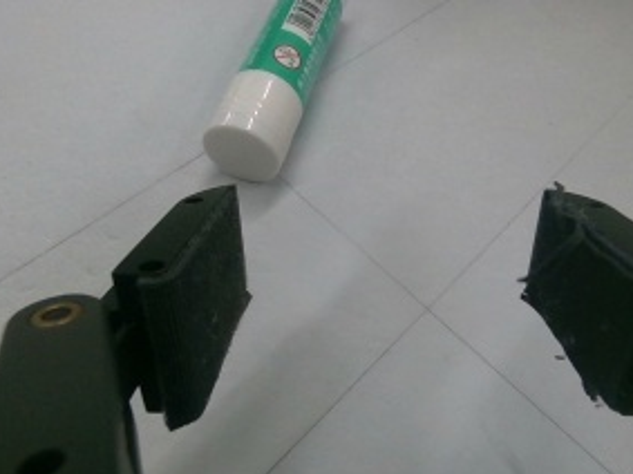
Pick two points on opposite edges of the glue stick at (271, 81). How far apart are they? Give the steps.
Real size ≈ 2.3 cm
Opposite edges: (240, 69), (306, 96)
Apparent size = √((306 - 240)² + (96 - 69)²) = 71 px
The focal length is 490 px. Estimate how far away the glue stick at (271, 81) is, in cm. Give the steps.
Distance from the camera = focal length · real size / apparent size = 490 · 2.3 / 71 = 15.9 cm
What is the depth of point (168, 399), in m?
0.082
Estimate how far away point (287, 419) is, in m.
0.131
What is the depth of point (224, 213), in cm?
9.9
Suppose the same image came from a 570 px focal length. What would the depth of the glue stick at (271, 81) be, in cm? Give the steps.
Distance from the camera = focal length · real size / apparent size = 570 · 2.3 / 71 = 18.5 cm
